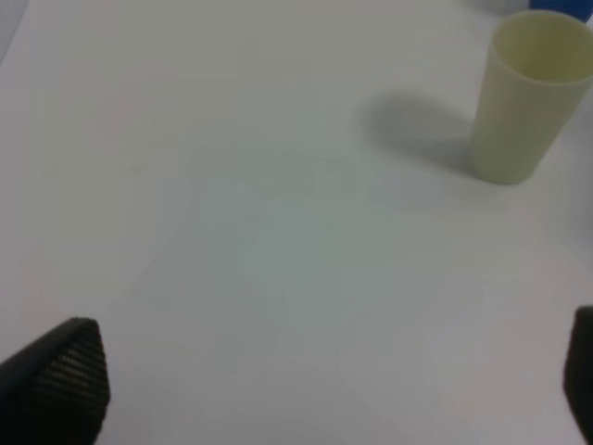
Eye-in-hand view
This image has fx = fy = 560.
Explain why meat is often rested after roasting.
Resting helps the meat keep more of its juices when it is cut.

distance camera the point at x=18, y=62
~52.0 cm

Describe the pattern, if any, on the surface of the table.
plain, no pattern

Which one is closer up, the point at x=503, y=186 or the point at x=561, y=409?
the point at x=561, y=409

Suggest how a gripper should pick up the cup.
Grip it gently around its sides so that it isn't squashed or tipped over.

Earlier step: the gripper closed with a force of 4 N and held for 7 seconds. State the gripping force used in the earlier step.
4 N

Distance from the point at x=116, y=260 to the cream cup at x=526, y=97?
~27.9 cm

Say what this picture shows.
A pale yellow-green cup stands on a plain light table, with part of a blue object at the top right and dark gripper fingers at the lower edges.

